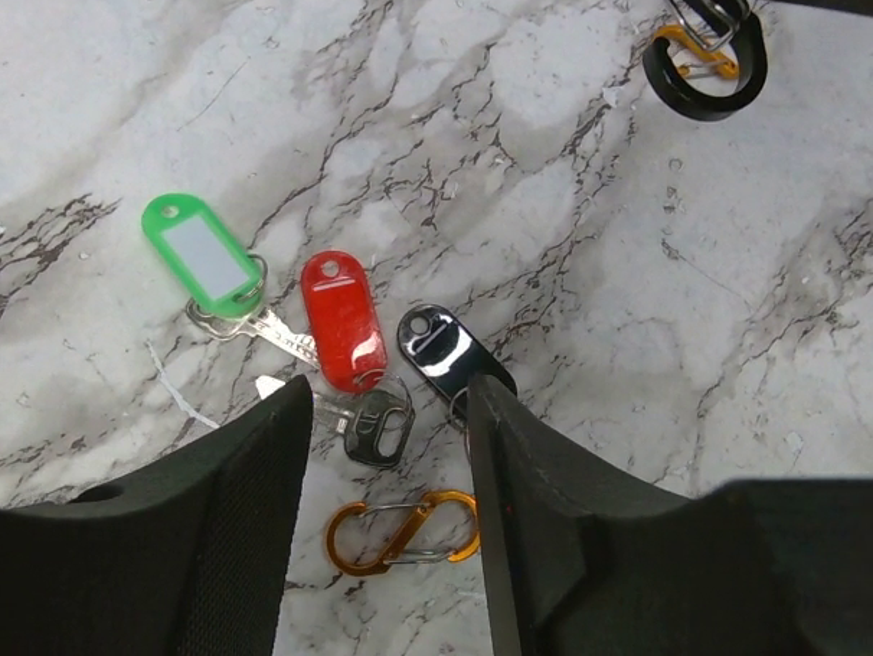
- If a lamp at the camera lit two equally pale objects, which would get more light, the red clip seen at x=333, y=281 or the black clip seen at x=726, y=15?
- The black clip
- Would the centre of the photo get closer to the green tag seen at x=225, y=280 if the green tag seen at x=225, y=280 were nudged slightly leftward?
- No
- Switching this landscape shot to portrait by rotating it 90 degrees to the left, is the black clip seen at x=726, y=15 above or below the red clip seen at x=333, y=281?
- Above
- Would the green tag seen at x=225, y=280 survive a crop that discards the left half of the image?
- No
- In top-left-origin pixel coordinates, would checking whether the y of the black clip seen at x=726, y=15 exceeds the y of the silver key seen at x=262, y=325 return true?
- No
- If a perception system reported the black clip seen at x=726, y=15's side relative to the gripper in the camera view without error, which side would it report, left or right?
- Right
